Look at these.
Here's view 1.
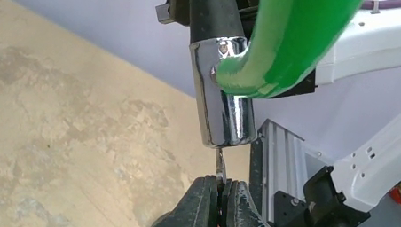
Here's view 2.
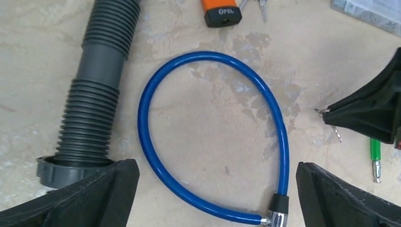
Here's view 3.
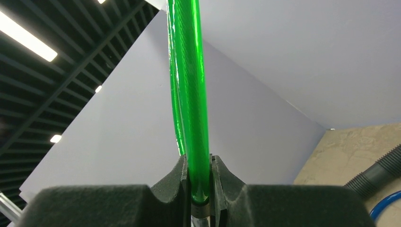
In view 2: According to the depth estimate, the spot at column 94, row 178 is 11.3 centimeters from the camera.
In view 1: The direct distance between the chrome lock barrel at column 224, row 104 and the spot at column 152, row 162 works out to 45.6 centimeters.
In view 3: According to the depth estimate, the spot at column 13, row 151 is 234.4 centimeters from the camera.
